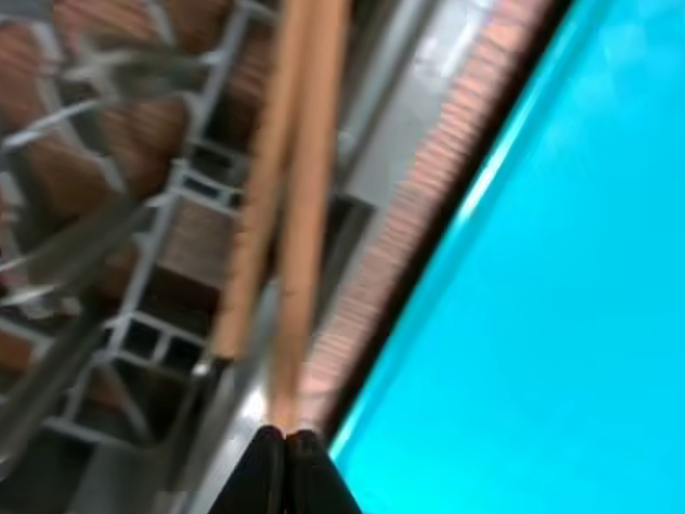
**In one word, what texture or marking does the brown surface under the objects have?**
Grainy

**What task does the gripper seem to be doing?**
Handling thin wooden sticks, possibly chopsticks

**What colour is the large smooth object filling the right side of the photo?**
It is bright turquoise blue.

**distance camera the teal tray at <609, 251>
Report lengths in cm. Leave out the unit.**
21.8

